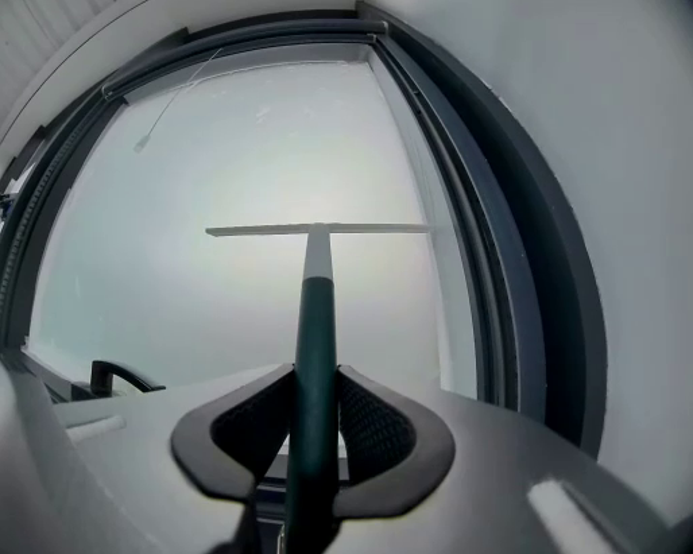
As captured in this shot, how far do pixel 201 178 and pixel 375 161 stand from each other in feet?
0.82

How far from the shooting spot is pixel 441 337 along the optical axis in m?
0.20

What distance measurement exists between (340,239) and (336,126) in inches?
8.18

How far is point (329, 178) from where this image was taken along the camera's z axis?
0.25 metres

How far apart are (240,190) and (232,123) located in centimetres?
17.6

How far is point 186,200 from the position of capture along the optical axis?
0.22 m

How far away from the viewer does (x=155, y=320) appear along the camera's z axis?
0.17 m

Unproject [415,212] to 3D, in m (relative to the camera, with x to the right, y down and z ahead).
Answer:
(0.087, -0.079, 0.244)

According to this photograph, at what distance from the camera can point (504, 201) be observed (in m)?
0.15

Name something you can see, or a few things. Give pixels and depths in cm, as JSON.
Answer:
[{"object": "squeegee handle", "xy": [314, 337], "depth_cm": 10.2}, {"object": "blade", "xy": [317, 228], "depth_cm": 14.6}]

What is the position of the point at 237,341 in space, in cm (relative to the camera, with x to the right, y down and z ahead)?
(-10.6, 6.5, 17.9)

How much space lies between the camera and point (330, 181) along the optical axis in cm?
24.5

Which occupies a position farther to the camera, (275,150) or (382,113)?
(382,113)

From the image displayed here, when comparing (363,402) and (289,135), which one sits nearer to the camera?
(363,402)

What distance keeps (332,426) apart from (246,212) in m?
0.23

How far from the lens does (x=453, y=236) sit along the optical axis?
19.5 cm

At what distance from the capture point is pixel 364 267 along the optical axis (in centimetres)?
21.6

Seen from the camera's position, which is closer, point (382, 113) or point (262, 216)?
point (262, 216)
